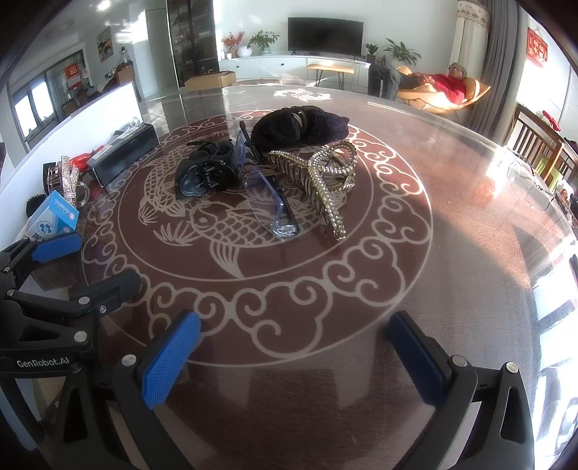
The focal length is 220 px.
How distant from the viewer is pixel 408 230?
151 millimetres

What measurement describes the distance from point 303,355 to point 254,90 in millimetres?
481

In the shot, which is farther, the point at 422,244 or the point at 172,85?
the point at 172,85

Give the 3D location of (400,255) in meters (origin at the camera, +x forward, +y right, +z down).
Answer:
(0.138, 0.073, 0.004)

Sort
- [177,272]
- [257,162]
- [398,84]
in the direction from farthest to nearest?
[398,84] > [257,162] > [177,272]

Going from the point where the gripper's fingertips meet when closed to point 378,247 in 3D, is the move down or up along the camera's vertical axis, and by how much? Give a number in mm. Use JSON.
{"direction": "up", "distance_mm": 37}

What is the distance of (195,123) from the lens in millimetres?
279

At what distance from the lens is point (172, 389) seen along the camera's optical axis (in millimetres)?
88

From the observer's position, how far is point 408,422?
0.08 m

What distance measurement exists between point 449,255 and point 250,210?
0.15 metres

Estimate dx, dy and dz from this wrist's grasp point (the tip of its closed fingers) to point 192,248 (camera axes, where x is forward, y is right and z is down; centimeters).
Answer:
(1.2, -7.0, -3.6)

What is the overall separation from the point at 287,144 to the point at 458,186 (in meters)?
0.19

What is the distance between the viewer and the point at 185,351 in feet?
0.28

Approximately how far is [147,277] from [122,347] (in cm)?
5.2

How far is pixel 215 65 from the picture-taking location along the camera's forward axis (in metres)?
2.11

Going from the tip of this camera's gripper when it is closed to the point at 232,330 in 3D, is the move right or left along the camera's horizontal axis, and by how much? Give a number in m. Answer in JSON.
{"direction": "left", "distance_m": 0.033}

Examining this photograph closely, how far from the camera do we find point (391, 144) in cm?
23.3

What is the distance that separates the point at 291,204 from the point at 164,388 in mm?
142

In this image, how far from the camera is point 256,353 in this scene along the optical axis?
0.339ft

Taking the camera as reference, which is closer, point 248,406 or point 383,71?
point 248,406

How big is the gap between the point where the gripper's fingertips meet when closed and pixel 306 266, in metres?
0.03

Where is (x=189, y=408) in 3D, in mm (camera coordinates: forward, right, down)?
(83, -53, 82)

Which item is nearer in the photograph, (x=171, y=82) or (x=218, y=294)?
(x=218, y=294)

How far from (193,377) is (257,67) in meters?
3.06

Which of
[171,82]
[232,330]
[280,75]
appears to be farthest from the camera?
[171,82]

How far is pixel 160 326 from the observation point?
0.11 metres

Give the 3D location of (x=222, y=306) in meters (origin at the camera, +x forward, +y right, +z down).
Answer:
(0.118, -0.040, 0.033)
